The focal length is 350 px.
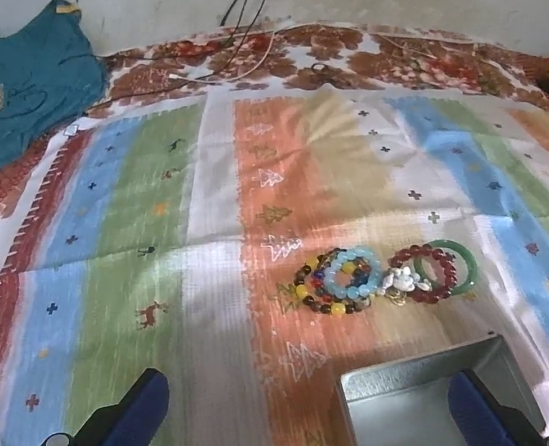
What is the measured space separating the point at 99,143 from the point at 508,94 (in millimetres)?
1004

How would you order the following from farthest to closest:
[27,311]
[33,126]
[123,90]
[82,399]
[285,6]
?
[285,6], [123,90], [33,126], [27,311], [82,399]

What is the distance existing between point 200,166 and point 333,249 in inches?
9.56

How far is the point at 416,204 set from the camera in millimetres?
424

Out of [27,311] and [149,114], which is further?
[149,114]

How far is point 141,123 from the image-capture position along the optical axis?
62.4cm

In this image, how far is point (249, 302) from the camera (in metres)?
0.324

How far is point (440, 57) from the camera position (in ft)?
2.712

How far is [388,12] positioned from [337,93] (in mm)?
493

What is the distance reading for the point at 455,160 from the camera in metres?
0.506

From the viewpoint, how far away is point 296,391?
10.18 inches

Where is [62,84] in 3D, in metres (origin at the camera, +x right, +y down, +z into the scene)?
(-0.531, -0.364, 0.700)

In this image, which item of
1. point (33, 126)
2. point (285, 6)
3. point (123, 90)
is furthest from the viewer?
point (285, 6)

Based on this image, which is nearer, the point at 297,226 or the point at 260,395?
the point at 260,395

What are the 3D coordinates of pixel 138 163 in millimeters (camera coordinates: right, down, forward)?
(-218, -101, 521)

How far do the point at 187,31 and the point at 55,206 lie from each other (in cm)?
70.0

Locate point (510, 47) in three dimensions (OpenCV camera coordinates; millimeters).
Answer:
(796, -666, 899)

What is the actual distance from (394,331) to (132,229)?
1.065ft

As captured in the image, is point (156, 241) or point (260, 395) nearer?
point (260, 395)

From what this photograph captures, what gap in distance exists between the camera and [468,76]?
79.1cm

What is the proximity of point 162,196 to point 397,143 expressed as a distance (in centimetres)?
37.3

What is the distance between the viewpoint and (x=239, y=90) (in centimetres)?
70.1

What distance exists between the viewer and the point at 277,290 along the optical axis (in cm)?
33.7
